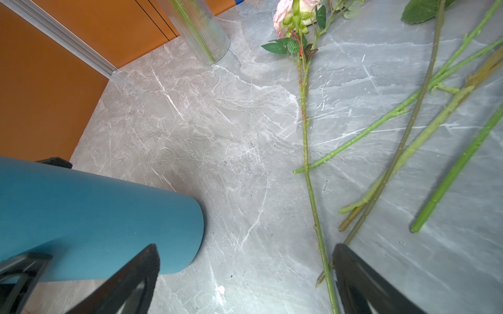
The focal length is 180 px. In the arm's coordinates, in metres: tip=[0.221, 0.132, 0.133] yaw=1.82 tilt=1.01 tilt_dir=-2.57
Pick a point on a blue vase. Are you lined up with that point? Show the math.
Blue vase: pixel (95, 211)
Going straight down, the gripper lands at: (295, 248)
Gap right in the image ~ -0.132 m
Gap up in the image ~ 0.028 m
Image right, in the arm's axes = (cos(yaw), sin(yaw)) = (cos(1.82), sin(1.82)) = (-0.247, 0.969)
Image up, in the arm's axes = (-sin(yaw), cos(yaw)) = (-0.969, -0.247)
Move = gap right * image right + gap up * image up = -0.132 * (-0.247, 0.969) + 0.028 * (-0.969, -0.247) = (0.005, -0.135) m
New position = tip + move = (0.221, 0.132) + (0.005, -0.135) = (0.226, -0.003) m
Distance to move = sqrt(0.005**2 + (-0.135)**2) = 0.135 m
Lined up (within 0.02 m)? 0.135 >= 0.02, so no
